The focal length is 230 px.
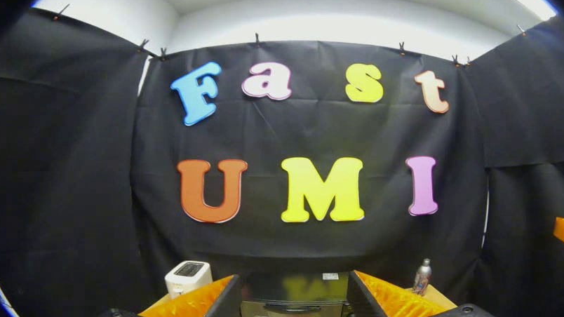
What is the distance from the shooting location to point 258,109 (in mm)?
919

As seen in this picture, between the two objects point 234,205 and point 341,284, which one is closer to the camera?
point 341,284

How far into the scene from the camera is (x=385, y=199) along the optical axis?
2.655 feet

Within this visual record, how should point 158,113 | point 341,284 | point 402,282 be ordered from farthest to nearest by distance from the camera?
point 158,113 → point 402,282 → point 341,284

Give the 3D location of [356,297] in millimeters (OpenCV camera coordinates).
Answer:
(46, 98, 109)

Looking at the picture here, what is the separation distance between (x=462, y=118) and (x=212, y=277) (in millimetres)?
1412

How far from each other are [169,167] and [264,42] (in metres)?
0.805

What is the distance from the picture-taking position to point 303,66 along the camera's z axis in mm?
951

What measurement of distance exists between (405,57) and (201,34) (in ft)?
3.716

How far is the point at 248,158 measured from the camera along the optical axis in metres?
0.885

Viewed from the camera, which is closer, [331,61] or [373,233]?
[373,233]

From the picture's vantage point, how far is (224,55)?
0.981 meters

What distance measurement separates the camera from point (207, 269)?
0.667 metres

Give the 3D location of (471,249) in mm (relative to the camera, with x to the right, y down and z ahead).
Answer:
(906, 462, 695)

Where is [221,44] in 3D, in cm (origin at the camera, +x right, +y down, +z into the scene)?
(-33.0, -70.2, 103.3)

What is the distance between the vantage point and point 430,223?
760mm

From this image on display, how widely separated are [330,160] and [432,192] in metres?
0.467

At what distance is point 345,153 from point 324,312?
0.664 m

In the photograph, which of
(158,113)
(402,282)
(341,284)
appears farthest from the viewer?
(158,113)

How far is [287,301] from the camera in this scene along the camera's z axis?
0.420 meters

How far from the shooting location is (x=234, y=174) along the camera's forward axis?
34.09 inches

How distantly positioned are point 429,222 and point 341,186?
1.427 feet
